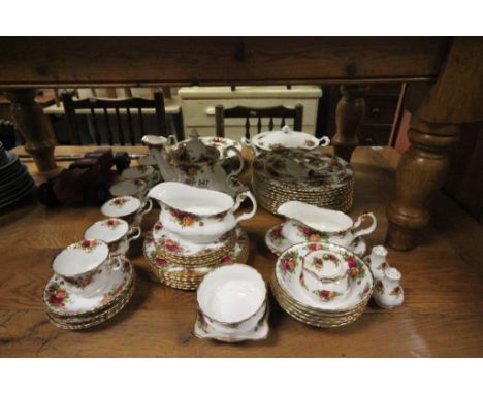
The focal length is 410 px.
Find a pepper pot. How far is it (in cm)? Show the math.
Position in the image: (389, 290)
Edge pixels: (386, 308), (391, 267)
Size in the image = sqrt((391 - 386)**2 + (308 - 267)**2) = 41 px
Physical size ~ 7.8 cm
Depth = focal length * physical size / size in the image = 410 * 7.8 / 41 = 78.0 cm
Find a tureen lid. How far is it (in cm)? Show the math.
Position in the image: (285, 139)
Edge pixels: (252, 139), (318, 140)
Size in the image = sqrt((318 - 252)**2 + (140 - 139)**2) = 66 px
Physical size ~ 19.4 cm
Depth = focal length * physical size / size in the image = 410 * 19.4 / 66 = 120.5 cm
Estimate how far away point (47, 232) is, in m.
0.980
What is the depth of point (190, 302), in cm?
78.9
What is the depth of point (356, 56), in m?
0.693
